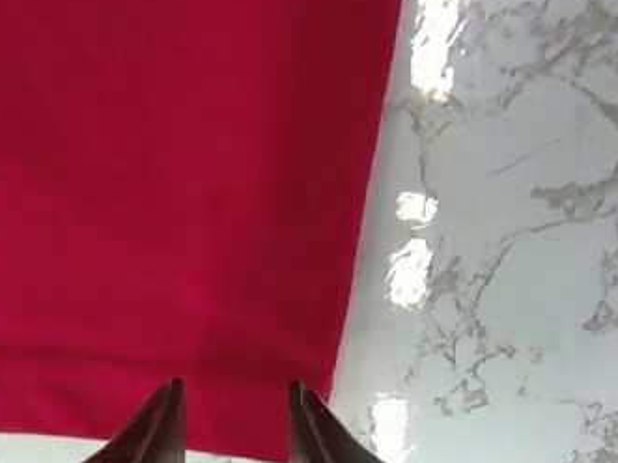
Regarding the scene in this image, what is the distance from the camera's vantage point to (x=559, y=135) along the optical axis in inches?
5.72

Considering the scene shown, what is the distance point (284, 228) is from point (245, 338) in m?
0.028

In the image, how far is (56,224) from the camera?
15.3 centimetres

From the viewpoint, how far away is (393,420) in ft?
0.577

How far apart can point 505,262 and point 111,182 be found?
0.084 meters

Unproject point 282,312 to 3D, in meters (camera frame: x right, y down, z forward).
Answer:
(-0.006, 0.018, 0.160)

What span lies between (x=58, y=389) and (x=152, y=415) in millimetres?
59

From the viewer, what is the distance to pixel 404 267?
0.158 m

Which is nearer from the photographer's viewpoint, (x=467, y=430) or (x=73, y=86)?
(x=73, y=86)

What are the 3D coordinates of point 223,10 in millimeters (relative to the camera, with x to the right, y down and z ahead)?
(-16, -40, 135)

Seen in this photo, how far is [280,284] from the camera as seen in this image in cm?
15.7

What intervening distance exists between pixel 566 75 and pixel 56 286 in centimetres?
11.2

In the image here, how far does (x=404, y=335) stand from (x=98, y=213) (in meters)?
0.072

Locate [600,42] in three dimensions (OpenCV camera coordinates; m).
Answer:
(0.051, -0.033, 0.138)

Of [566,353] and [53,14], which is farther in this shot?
[566,353]

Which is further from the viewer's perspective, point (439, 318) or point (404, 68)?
point (439, 318)

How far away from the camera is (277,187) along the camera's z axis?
0.487 ft

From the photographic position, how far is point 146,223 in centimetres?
15.3

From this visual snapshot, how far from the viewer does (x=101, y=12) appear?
0.136 metres

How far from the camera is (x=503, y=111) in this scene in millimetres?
143
